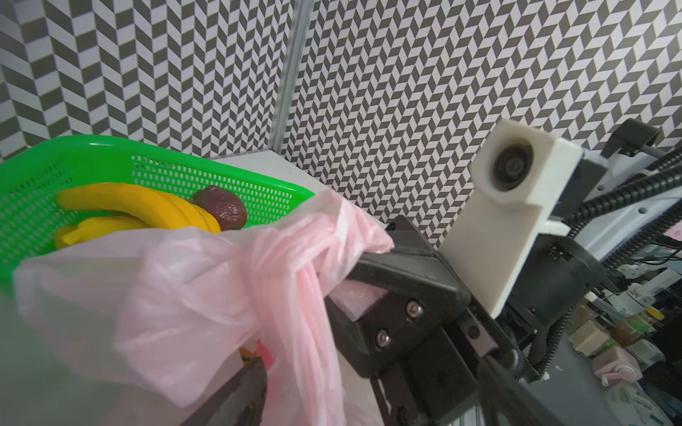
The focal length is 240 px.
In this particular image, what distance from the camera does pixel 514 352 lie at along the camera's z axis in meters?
0.099

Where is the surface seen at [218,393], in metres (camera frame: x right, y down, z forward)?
(-0.043, 0.044, 0.069)

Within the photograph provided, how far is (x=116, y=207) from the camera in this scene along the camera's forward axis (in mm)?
281

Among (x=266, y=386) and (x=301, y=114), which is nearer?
(x=266, y=386)

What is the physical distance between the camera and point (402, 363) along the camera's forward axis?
0.379 ft

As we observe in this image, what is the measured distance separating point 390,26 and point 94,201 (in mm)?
681

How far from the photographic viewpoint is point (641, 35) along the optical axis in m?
0.478

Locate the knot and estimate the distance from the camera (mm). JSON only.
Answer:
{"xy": [306, 272], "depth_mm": 72}

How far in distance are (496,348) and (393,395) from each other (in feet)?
0.167

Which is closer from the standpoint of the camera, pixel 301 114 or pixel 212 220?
pixel 212 220

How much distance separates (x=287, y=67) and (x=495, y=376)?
0.847 meters

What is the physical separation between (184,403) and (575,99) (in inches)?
31.17

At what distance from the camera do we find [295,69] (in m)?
0.713

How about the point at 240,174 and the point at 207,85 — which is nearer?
the point at 240,174

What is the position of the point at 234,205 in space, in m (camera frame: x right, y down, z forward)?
(-0.223, -0.042, 0.402)

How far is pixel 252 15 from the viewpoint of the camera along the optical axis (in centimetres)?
54.3

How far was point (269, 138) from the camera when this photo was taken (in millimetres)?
800

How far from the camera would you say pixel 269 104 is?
2.369 ft
